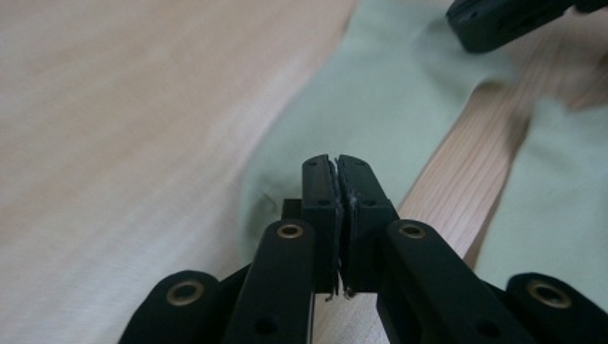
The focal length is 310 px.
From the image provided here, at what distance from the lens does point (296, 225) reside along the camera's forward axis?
7.6 cm

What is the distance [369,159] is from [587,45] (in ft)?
0.551

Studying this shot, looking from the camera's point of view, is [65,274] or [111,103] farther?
[111,103]

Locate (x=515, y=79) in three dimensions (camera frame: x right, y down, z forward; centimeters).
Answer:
(12.1, -5.3, 17.7)

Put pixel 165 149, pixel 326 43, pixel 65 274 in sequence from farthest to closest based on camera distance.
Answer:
pixel 326 43, pixel 165 149, pixel 65 274

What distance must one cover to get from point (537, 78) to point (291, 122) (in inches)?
5.74

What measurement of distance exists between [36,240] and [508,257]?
0.197m

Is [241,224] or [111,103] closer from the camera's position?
[241,224]

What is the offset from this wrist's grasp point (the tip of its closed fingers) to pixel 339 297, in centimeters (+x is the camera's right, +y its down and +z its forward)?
(0.4, 4.2, 1.0)

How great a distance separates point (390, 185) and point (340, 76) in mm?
67

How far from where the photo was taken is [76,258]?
4.84 inches

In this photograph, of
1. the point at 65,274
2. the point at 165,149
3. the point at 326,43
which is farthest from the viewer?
the point at 326,43

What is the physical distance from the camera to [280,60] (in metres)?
0.172

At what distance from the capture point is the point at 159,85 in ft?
0.527

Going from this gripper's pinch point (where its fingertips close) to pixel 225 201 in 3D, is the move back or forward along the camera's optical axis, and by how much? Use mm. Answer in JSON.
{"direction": "forward", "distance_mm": 23}

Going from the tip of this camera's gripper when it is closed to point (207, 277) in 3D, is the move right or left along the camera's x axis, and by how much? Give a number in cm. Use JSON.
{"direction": "left", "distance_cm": 2.9}

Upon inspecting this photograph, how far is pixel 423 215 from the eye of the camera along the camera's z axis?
0.456ft

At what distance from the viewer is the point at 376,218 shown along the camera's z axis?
0.078m

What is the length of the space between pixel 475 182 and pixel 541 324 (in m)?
0.107

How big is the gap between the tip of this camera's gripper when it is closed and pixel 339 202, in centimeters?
2.9

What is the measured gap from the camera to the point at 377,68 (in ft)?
0.572

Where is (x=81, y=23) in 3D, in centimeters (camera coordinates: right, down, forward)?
(-12.7, -8.5, 17.6)

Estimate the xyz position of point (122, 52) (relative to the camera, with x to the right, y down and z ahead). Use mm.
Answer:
(-99, -66, 169)

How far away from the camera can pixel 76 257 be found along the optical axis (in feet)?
0.403

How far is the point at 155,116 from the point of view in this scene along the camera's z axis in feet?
0.500

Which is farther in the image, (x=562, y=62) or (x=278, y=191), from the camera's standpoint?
(x=562, y=62)

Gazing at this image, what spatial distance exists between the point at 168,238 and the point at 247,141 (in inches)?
2.18
